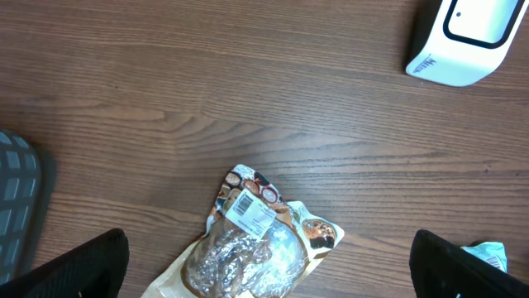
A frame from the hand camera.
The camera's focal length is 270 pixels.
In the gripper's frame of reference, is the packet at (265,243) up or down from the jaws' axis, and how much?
Down: 159mm.

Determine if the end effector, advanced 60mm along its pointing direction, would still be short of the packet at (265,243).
Yes.

